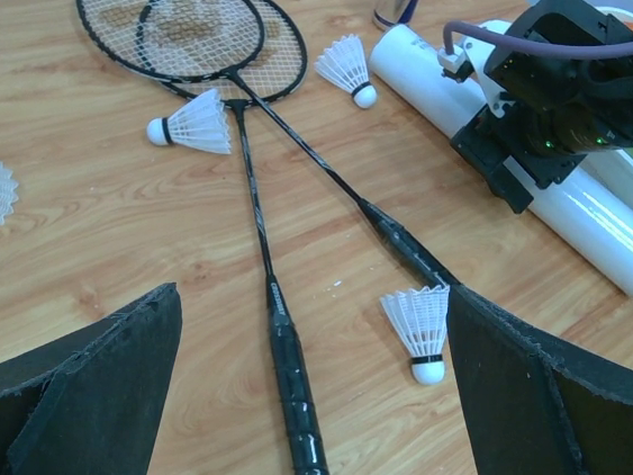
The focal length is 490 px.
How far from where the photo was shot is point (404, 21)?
2.176ft

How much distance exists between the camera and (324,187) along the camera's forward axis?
0.503 metres

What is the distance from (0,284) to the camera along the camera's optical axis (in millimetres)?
385

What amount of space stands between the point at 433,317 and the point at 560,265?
202 millimetres

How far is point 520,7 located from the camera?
0.788m

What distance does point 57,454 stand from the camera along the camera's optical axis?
7.8 cm

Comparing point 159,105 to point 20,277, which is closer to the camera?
point 20,277

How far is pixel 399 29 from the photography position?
56.6cm

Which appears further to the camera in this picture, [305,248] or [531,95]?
[305,248]

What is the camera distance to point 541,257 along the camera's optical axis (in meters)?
0.511

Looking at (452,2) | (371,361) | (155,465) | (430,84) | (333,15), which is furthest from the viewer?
(452,2)

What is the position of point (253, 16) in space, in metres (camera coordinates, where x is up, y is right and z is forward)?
(0.279, -0.079, 0.612)

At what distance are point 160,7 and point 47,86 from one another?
0.574 feet

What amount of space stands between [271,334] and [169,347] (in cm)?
26.0

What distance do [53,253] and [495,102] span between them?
0.406 meters

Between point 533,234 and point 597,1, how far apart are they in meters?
0.499

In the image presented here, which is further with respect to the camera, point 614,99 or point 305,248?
point 305,248

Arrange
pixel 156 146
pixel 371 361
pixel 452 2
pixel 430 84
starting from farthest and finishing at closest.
pixel 452 2 > pixel 430 84 > pixel 156 146 > pixel 371 361

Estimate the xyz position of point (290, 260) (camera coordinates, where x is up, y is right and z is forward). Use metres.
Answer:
(-0.021, -0.024, 0.449)

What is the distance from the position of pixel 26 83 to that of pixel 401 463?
511 millimetres

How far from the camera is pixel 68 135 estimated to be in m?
0.475

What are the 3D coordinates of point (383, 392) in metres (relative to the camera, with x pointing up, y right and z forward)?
(-0.127, 0.056, 0.400)

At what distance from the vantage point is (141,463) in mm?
116
